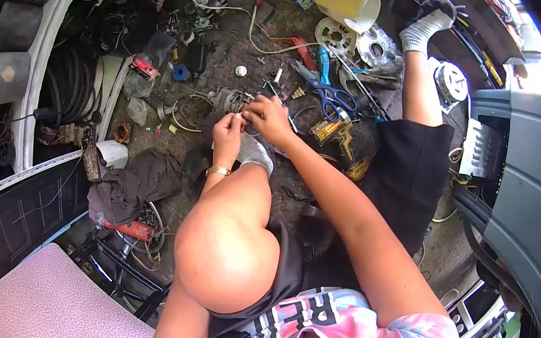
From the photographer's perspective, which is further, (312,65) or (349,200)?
(312,65)

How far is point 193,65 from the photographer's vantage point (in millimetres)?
567

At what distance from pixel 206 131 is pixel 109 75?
42.6 cm

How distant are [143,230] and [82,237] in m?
0.789

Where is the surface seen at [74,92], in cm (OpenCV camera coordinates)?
(-58.0, -25.5, 42.7)

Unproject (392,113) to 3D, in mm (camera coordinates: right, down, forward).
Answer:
(365, -170, 557)

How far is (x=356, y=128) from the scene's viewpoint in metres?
0.597

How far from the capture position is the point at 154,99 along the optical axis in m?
0.620

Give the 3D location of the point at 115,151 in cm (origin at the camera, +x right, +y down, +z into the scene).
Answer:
(-53.6, -7.5, 61.8)

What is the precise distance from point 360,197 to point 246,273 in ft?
0.742

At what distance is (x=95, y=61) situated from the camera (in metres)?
0.477

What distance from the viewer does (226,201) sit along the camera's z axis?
0.248m

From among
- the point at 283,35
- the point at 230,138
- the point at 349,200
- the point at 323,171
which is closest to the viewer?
the point at 349,200

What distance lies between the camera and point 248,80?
58.6cm

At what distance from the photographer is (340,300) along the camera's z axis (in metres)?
0.224

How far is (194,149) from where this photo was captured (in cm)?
63.4

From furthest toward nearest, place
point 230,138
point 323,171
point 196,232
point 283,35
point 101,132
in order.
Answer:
point 101,132
point 283,35
point 230,138
point 323,171
point 196,232

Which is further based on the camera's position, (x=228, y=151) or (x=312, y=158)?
(x=228, y=151)

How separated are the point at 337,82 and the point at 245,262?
1.755 feet

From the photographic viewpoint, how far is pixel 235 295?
0.190 meters

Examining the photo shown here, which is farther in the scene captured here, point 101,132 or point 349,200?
point 101,132

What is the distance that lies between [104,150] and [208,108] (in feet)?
1.278

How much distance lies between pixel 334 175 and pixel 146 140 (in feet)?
2.075
